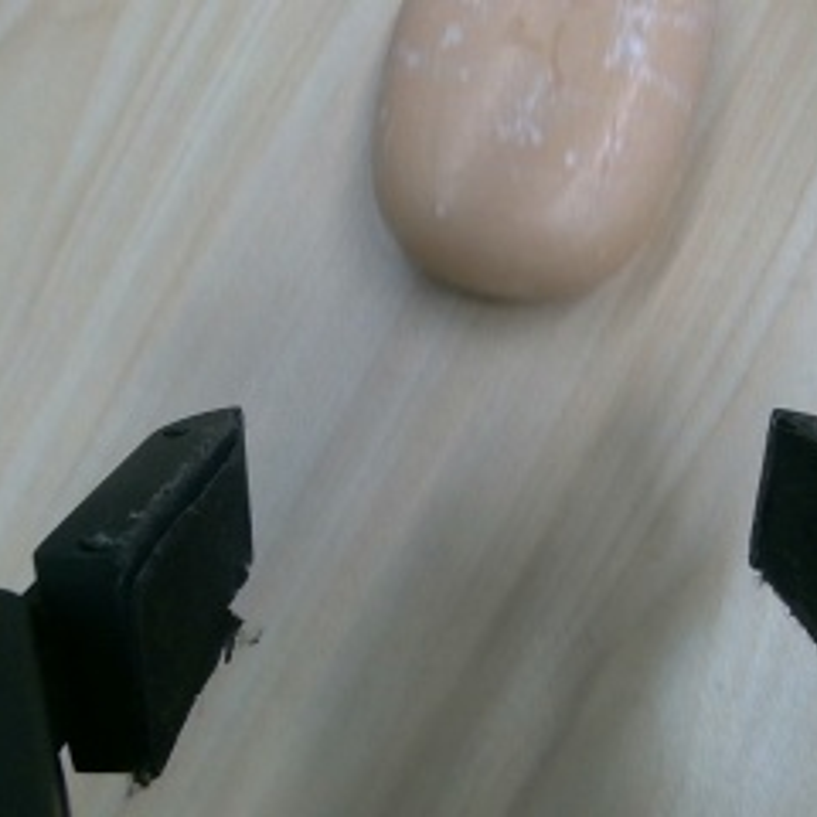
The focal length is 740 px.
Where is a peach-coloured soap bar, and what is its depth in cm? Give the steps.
Pixel: (542, 90)
Opposite edges: (376, 149), (682, 149)
Size in pixels = 682 - 376 = 306 px
Actual size ≈ 5.4 cm
Distance from the camera = focal length · actual size / size in pixels = 740 · 5.4 / 306 = 13.1 cm
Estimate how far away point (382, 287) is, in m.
0.152
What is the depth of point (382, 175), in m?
0.134
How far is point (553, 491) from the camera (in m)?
0.143
